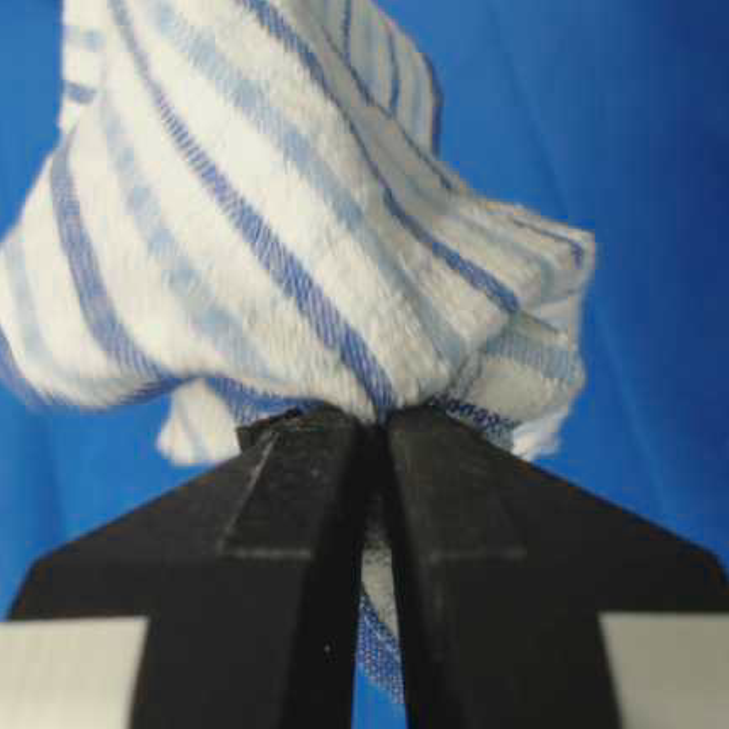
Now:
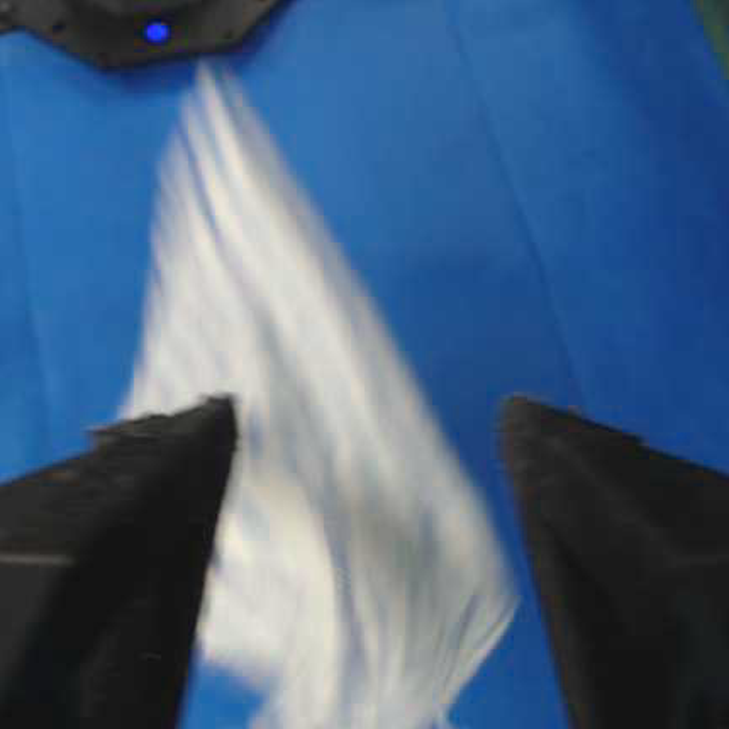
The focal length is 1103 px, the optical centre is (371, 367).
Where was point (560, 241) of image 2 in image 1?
[575, 158]
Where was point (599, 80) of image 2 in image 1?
out of view
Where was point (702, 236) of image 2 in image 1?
[727, 150]
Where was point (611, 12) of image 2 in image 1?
out of view
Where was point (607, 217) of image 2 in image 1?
[625, 132]
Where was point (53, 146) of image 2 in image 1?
[33, 67]
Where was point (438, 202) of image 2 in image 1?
[445, 119]
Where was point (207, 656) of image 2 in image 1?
hidden
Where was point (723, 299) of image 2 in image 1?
out of view
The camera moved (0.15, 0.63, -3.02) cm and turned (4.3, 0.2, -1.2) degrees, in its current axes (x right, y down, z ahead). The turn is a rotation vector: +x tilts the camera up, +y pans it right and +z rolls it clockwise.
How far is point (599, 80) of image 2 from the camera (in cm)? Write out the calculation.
Same point in image 1: out of view, so can't triangulate
Estimated depth ≈ 68.0 cm
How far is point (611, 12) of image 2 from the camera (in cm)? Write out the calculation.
Same point in image 1: out of view, so can't triangulate
Estimated depth ≈ 70.5 cm
